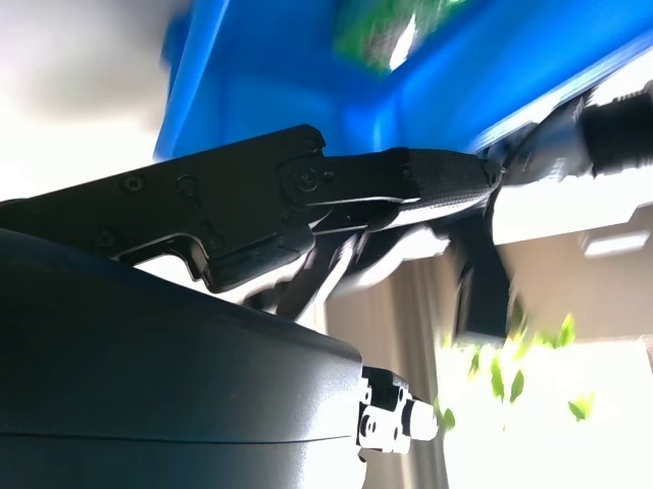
1. Camera distance of the tray at pixel [255, 61]? Use centimeters. Number only.
27.1
2. Is pixel [239, 400] less than 12 cm from the camera?
Yes
3. Say how far the tray at pixel [255, 61] is from pixel [225, 45]. Use centimeters. Number only.
2.4
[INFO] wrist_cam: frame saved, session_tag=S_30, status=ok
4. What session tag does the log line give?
S_30
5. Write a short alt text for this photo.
Black robot gripper beside a plastic bin
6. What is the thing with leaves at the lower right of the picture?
It is a leafy plant in front of a bright area.
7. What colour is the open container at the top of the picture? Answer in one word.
Blue
8. Find the depth of pixel [374, 104]. Use centimeters. Number only.
33.5
